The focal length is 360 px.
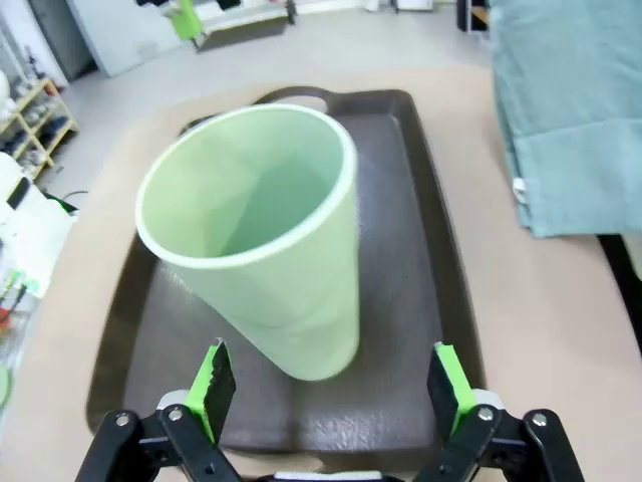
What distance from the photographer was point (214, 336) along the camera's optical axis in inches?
10.58

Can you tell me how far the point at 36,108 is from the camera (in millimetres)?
2139

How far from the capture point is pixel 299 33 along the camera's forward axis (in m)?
2.801

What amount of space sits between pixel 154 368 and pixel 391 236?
0.726 ft

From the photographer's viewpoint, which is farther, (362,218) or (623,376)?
(362,218)

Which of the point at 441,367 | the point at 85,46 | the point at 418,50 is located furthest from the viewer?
the point at 85,46

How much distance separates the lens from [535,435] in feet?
0.252

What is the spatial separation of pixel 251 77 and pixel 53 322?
246.6 centimetres

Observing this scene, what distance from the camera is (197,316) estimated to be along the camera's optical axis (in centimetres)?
28.2

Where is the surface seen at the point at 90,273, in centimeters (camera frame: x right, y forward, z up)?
(-25.7, 34.0, -2.6)

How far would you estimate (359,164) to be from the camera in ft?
1.167

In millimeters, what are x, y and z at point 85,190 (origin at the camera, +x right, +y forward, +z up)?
(-1525, 1946, 377)

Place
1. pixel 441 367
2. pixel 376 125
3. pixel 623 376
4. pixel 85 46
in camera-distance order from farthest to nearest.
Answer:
pixel 85 46
pixel 376 125
pixel 623 376
pixel 441 367

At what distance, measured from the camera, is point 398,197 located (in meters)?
0.320

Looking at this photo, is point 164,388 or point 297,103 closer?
point 164,388

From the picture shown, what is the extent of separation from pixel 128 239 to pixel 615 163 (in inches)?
18.10

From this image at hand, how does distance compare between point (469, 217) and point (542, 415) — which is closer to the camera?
point (542, 415)

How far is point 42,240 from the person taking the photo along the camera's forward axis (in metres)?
0.472

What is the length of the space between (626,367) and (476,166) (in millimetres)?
231

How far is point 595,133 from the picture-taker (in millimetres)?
211

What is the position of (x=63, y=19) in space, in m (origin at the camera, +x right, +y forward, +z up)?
(-3.103, 2.852, 2.722)

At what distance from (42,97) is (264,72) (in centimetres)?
194.2

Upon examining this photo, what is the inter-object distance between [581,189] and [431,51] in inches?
98.81
